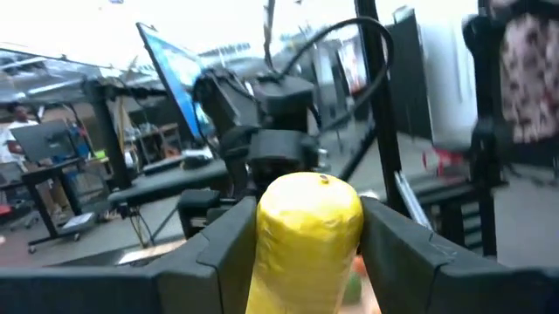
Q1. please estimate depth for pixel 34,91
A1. 433.7 cm

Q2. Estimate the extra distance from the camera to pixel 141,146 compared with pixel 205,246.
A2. 496.0 cm

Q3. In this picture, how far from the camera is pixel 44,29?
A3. 356.9 cm

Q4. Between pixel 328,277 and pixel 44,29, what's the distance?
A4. 491.9 cm

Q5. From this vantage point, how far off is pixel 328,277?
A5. 9.4 cm

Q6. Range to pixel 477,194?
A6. 68.3 cm

